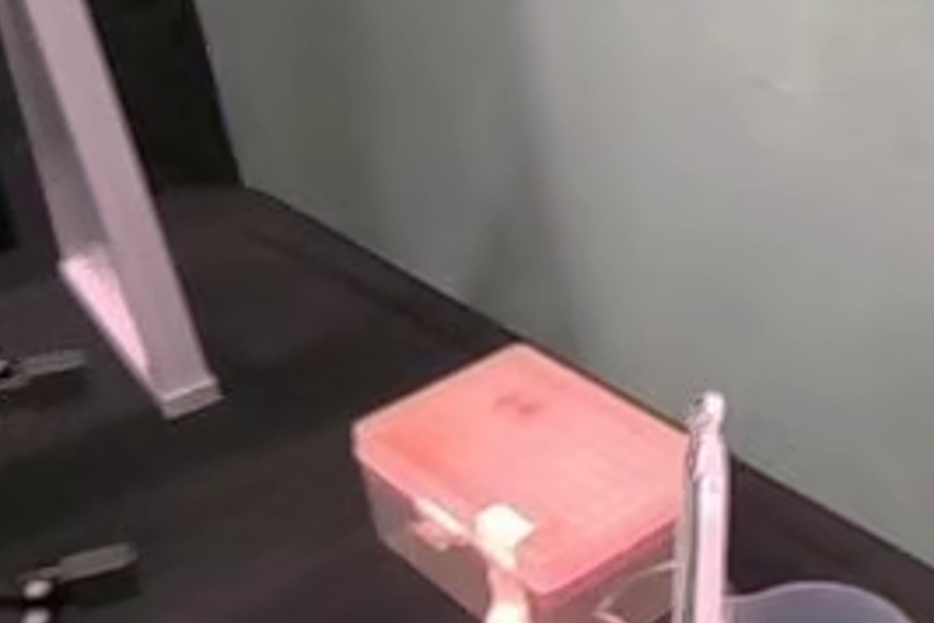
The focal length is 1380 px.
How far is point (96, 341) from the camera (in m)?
0.695
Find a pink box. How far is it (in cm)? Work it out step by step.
Position in the image: (522, 484)
Edge pixels: (448, 591), (614, 396)
Apparent size = sqrt((614 - 448)^2 + (591 - 396)^2) = 256 px
Real size: about 9.4 cm
Distance from the camera = focal length * real size / apparent size = 1380 * 9.4 / 256 = 50.7 cm
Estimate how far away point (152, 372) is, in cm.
61.9
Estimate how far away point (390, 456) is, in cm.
50.2
